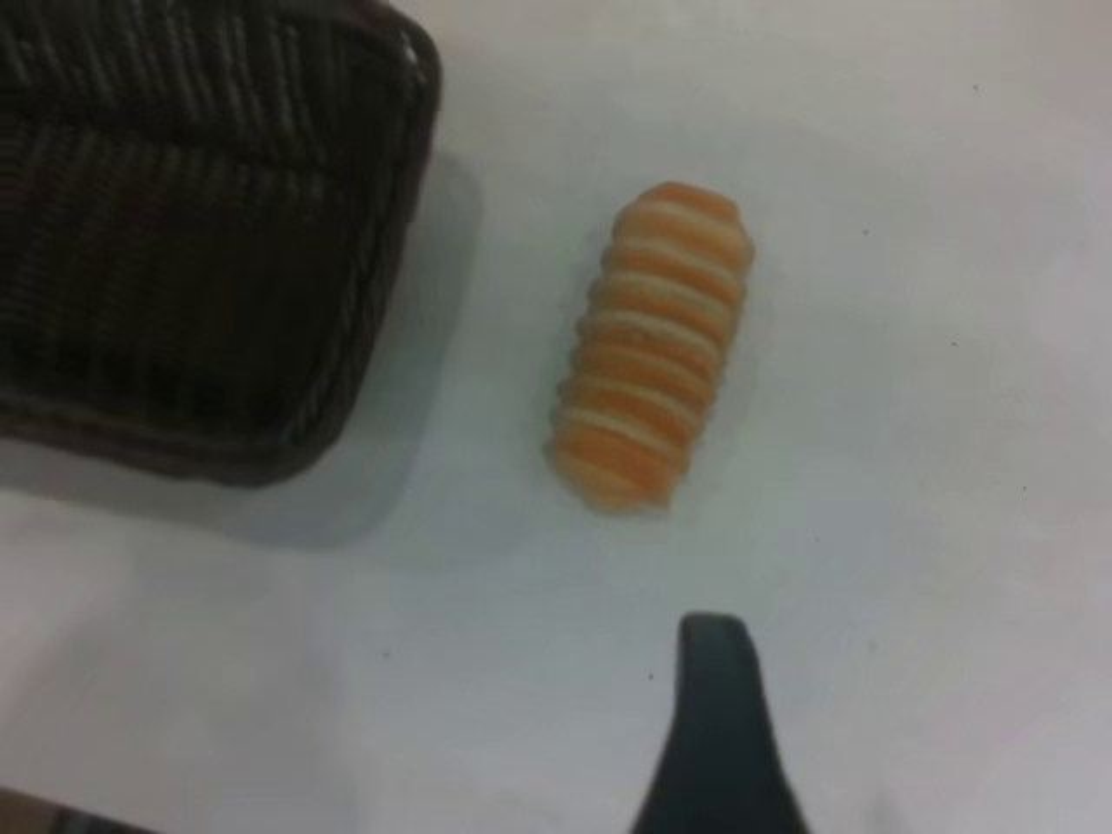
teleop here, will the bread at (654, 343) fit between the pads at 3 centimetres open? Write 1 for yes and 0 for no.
0
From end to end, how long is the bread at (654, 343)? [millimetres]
143 millimetres
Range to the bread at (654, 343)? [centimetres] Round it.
42 centimetres
